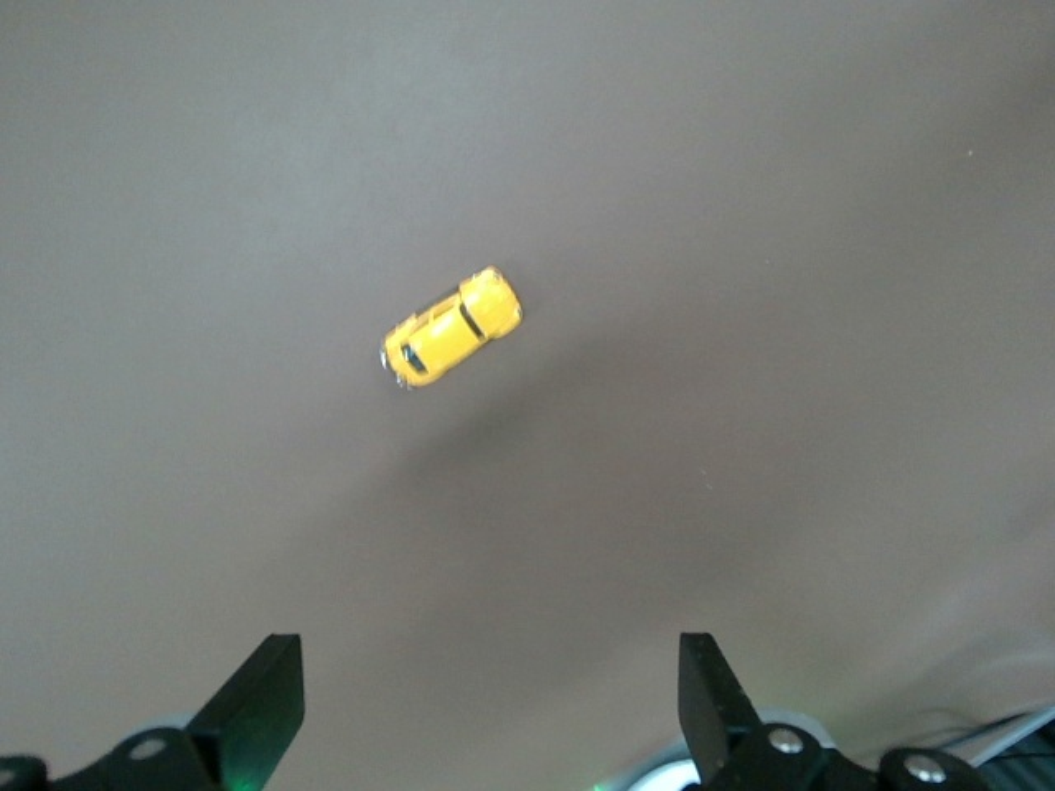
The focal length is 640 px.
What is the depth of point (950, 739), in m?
0.696
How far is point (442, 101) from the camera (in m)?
0.437
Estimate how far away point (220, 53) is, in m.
0.408
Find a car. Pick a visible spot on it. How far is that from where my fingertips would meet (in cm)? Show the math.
Where the fingertips would meet: pixel (492, 644), depth ~ 16.4 cm
Car: pixel (482, 312), depth ~ 45.6 cm
Ahead = object depth - fingertip depth = 45.6 - 16.4 = 29.2 cm
Right of the fingertips ~ -2.6 cm
Down from the fingertips ~ -12.7 cm
Total distance = sqrt(ahead**2 + right**2 + down**2) = sqrt(29.2**2 + (-2.6)**2 + (-12.7)**2) = 31.9 cm
